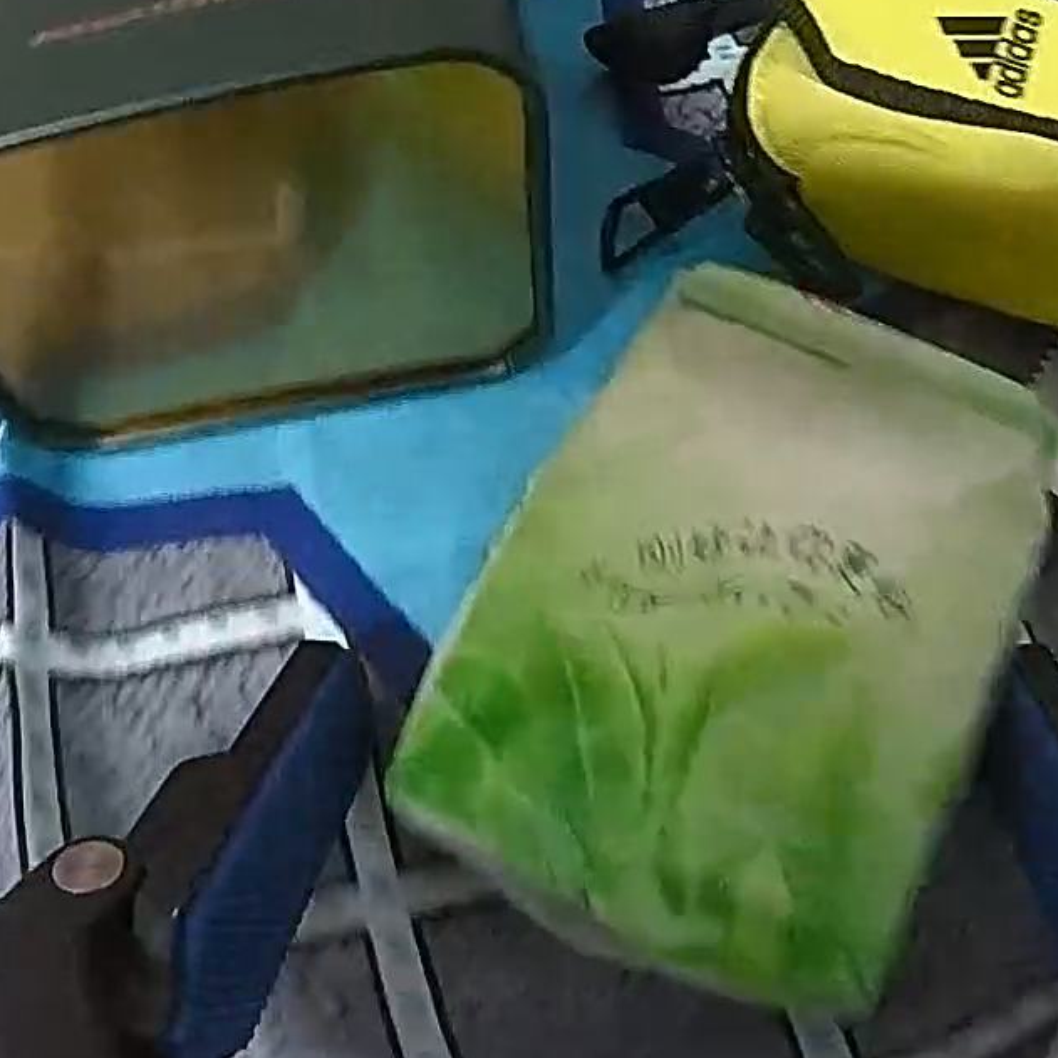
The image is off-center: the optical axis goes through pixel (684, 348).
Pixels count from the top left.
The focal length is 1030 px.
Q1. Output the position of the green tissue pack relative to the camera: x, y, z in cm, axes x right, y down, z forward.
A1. (0.3, 3.0, 9.8)

